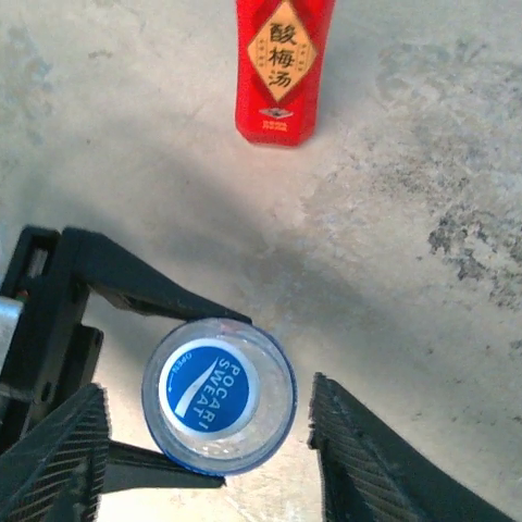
To align with the gripper, the red bottle must be shifted in the image frame to the left.
Vertical direction of the red bottle from the blue cap near column 209, row 381 in the frame: up
toward the blue cap near column 209, row 381, the camera-relative depth direction for the red bottle: closer
